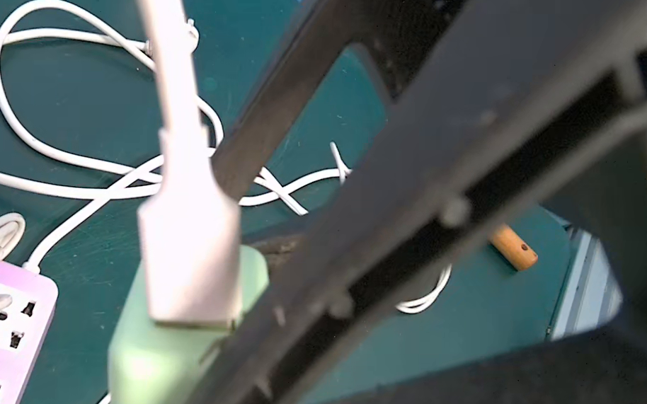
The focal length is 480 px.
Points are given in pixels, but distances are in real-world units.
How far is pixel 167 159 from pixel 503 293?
0.508 meters

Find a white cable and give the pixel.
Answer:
[176, 154]

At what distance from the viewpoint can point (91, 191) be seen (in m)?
0.309

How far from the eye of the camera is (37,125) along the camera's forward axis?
1.077ft

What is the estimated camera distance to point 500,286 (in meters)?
0.533

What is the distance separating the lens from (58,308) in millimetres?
274

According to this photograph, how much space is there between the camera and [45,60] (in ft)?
1.190

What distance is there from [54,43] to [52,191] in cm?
16.0

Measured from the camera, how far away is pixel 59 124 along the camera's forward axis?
1.117 feet

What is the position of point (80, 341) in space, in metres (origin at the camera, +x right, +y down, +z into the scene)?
(-0.153, 0.084, 0.274)

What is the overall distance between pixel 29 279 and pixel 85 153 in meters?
0.123

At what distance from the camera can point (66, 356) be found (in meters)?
0.265

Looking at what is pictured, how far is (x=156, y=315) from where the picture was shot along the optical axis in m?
0.067

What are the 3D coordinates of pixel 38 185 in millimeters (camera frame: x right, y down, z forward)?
(-195, -10, 290)
